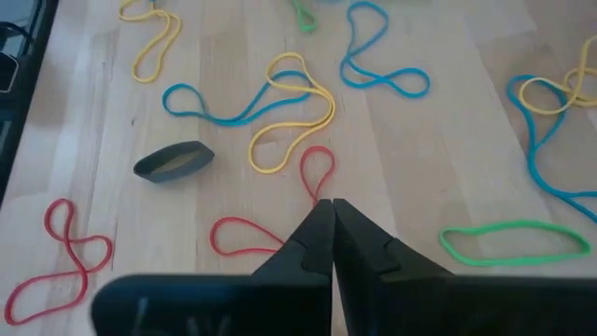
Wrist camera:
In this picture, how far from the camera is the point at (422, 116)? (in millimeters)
226 millimeters from the camera.
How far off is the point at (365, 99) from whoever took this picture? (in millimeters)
About 240 millimeters from the camera.
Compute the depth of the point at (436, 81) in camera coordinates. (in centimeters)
Somewhere near 23 centimeters.
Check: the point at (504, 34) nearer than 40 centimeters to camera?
yep
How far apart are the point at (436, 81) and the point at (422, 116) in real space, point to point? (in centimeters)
About 3 centimeters, straight-line.
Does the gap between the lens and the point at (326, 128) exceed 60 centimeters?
nope
